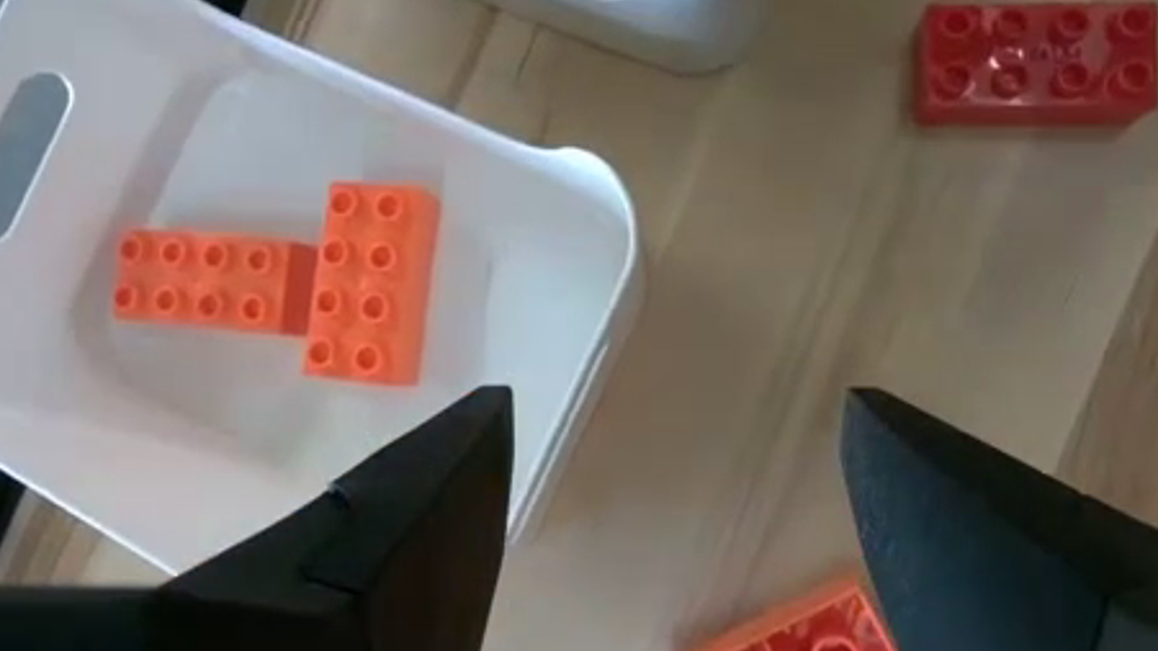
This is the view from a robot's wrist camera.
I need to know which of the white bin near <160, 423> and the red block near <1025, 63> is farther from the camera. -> the white bin
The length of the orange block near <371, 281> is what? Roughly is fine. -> about 6 centimeters
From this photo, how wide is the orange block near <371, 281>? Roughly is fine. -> about 4 centimeters
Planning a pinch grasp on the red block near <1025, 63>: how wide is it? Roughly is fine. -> about 3 centimeters
